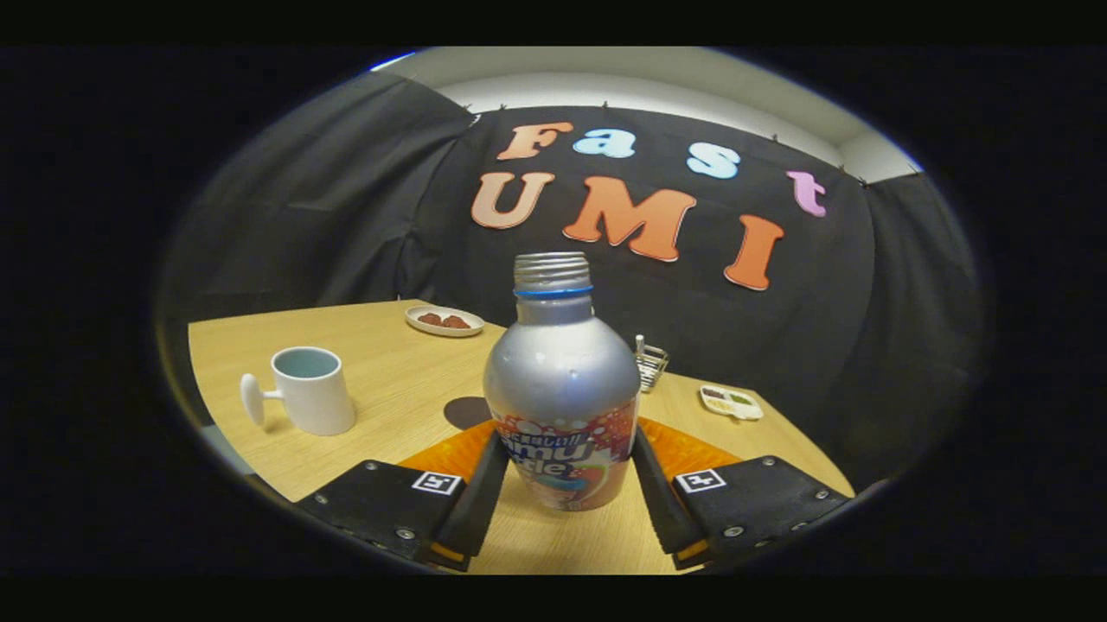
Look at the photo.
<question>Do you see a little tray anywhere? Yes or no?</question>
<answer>Yes.</answer>
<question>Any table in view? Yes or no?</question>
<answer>Yes.</answer>
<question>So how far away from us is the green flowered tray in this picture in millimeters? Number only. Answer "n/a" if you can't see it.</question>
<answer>n/a</answer>
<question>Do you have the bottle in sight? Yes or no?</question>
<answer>Yes.</answer>
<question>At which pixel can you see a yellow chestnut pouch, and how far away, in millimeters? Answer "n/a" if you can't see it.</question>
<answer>n/a</answer>
